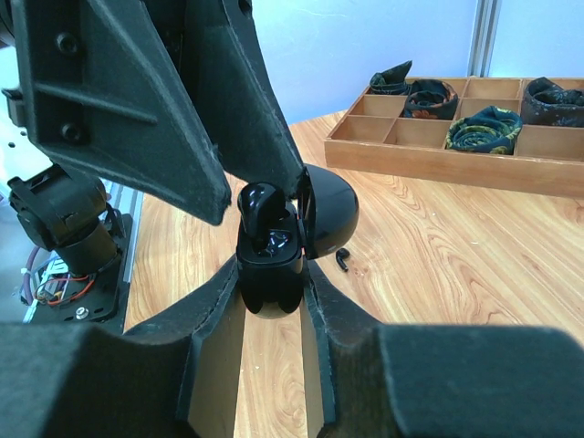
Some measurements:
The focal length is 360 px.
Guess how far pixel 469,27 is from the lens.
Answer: Approx. 722 mm.
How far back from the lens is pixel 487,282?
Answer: Approx. 361 mm.
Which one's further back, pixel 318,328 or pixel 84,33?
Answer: Pixel 84,33.
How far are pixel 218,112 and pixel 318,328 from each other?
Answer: Approx. 98 mm.
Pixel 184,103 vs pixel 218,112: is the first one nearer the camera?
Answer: Yes.
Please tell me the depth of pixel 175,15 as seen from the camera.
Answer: Approx. 141 mm.
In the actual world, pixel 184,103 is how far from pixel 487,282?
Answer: Approx. 361 mm.
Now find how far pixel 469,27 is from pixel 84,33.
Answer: Approx. 815 mm.
